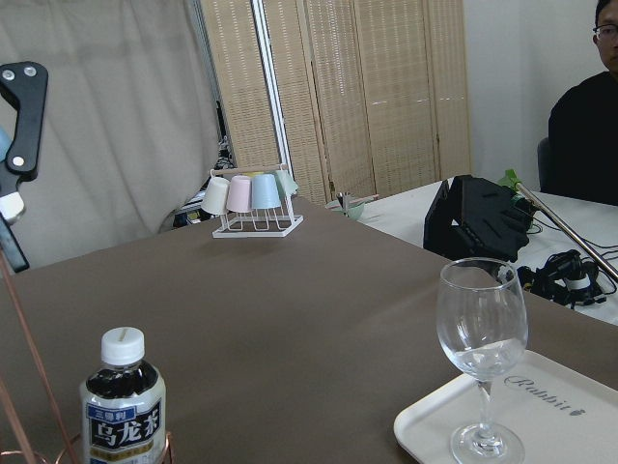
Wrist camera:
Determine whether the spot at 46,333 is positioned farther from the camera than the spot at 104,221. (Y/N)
N.
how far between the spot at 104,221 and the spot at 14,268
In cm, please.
179 centimeters.
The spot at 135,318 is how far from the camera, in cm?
86 centimeters.
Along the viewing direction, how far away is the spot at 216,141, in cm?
203 centimeters.
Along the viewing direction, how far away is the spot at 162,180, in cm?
190 centimeters.
